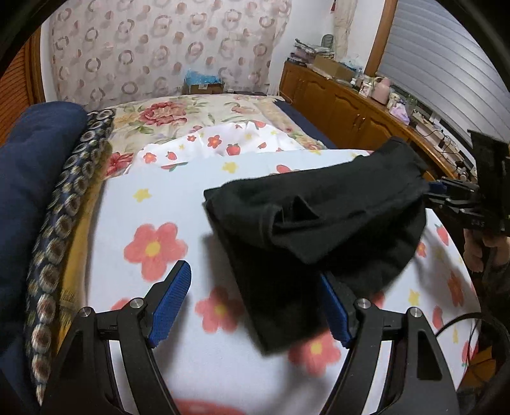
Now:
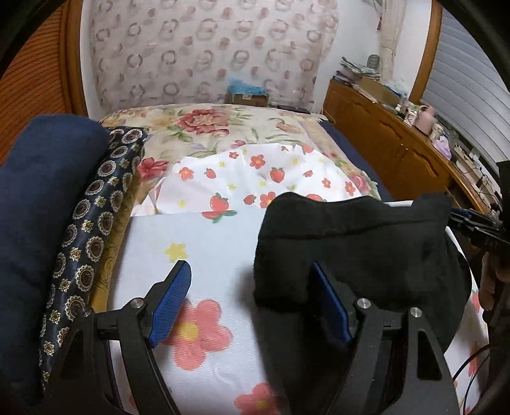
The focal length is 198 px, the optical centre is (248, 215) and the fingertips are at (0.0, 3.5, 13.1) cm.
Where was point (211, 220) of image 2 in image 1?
[166, 171]
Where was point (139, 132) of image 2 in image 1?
[109, 112]
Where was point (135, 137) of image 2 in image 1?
[107, 114]
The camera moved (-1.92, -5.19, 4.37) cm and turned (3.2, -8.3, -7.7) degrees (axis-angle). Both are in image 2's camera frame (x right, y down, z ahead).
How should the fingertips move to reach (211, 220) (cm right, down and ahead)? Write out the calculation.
Match in image 1: (166, 171)
Lens distortion: too large to triangulate
Depth ≈ 17.0 cm
Right of the camera = (x - centre x) · depth / focal length = (211 - 248) · 17.0 / 198 = -3.2 cm
Down from the camera = (y - centre y) · depth / focal length = (220 - 215) · 17.0 / 198 = 0.4 cm
Offset = (right, down, depth) - fingertips = (-3.2, 0.4, 17.0) - (0.0, 3.5, 13.1) = (-3.2, -3.1, 3.9) cm
If I closed now, would that point be between the fingertips? no
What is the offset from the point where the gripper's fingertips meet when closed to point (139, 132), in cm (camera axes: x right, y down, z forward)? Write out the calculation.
Match in image 1: (109, 112)
Lens distortion: too large to triangulate
Depth ≈ 14.3 cm
Right of the camera ≈ -9.6 cm
Down from the camera ≈ -7.2 cm
Offset = (right, down, depth) - fingertips = (-9.6, -7.2, 14.3) - (0.0, 3.5, 13.1) = (-9.6, -10.7, 1.2) cm
If I closed now, would that point be between the fingertips? no
